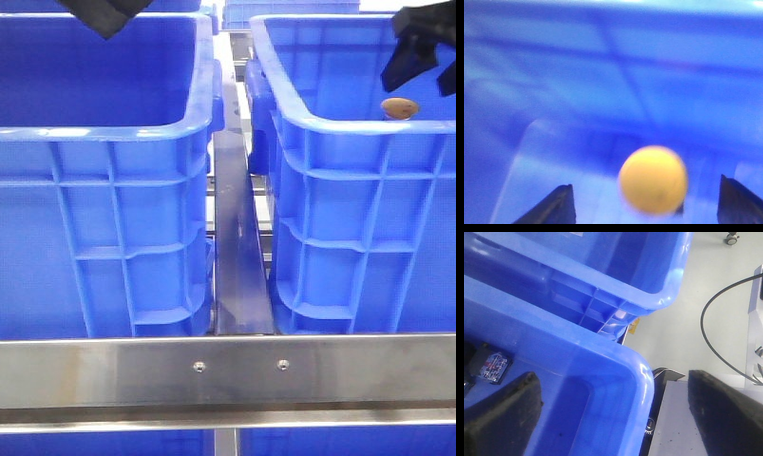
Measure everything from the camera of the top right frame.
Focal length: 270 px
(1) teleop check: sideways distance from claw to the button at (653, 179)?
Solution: The lateral shift required before the jaws line up with the button at (653, 179) is 4 mm right.
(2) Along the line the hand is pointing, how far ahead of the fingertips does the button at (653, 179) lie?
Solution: The forward offset of the button at (653, 179) from the gripper's fingertips along the tool axis is 21 mm.
